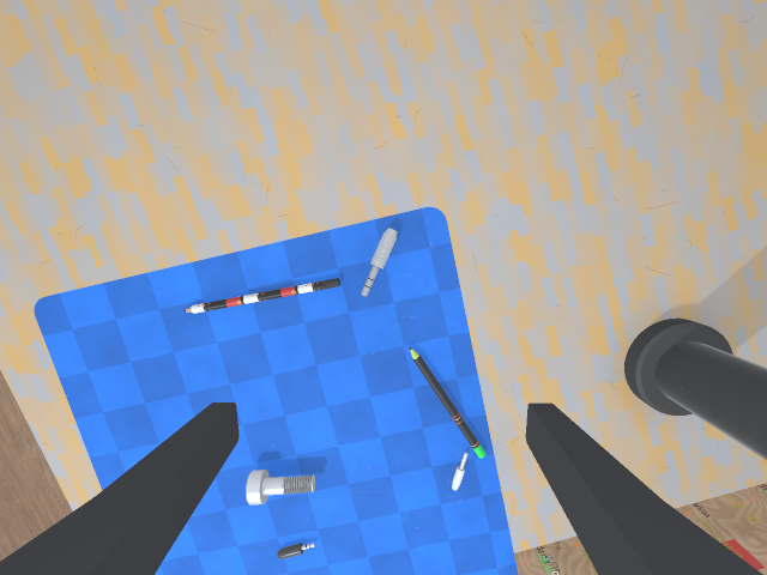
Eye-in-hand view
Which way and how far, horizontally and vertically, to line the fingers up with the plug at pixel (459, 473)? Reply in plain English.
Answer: Centering the claw on the plug at pixel (459, 473) means moving it 7.1 cm to the right and 19.5 cm down.
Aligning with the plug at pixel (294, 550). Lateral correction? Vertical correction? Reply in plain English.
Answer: In its own frame, the gripper should go toward the plug at pixel (294, 550) by 9.6 cm to the left and 28.0 cm down.
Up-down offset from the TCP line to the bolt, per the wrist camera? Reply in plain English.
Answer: To bring the jaws onto the bolt vertically in the wrist view, the gripper should travel 19.8 cm down.
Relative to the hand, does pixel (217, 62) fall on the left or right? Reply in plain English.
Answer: In this image, pixel (217, 62) sits on the gripper's left.
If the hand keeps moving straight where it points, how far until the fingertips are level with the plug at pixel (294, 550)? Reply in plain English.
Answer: Moving straight along its axis, the tool tip reaches the level of the plug at pixel (294, 550) after 22.3 cm.
